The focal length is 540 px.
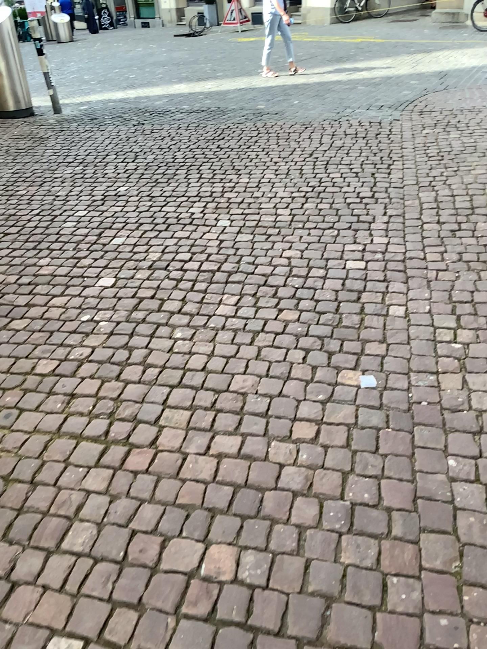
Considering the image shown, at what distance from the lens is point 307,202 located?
3.87 meters

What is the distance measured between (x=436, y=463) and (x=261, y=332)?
40.1 inches

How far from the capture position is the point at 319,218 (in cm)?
361

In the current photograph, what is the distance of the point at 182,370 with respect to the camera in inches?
92.0

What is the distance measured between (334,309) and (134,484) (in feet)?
4.31

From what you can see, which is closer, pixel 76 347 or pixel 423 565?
pixel 423 565

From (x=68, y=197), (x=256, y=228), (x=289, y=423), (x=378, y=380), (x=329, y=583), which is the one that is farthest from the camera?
(x=68, y=197)

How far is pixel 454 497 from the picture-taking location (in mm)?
1673

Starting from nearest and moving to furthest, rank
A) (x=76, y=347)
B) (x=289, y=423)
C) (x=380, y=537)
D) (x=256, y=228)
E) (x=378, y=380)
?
(x=380, y=537) < (x=289, y=423) < (x=378, y=380) < (x=76, y=347) < (x=256, y=228)

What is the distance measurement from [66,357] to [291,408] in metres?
1.10

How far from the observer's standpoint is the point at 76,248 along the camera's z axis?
3.50 metres

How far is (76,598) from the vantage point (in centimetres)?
151

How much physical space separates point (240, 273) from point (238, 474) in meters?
1.43

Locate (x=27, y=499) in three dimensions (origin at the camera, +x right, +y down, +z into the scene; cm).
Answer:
(-72, 61, 181)

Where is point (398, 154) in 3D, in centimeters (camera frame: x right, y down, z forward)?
(135, -142, 470)

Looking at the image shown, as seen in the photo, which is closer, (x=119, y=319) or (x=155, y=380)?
(x=155, y=380)

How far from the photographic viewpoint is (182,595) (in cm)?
148

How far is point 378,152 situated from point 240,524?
400 centimetres

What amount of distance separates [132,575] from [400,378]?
4.10 feet

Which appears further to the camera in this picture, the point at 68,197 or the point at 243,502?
the point at 68,197

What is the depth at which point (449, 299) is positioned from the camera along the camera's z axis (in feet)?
8.58

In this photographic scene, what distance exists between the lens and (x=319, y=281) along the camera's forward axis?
2.90 m

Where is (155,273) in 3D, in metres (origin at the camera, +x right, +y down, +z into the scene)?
(-0.50, -0.25, 3.11)
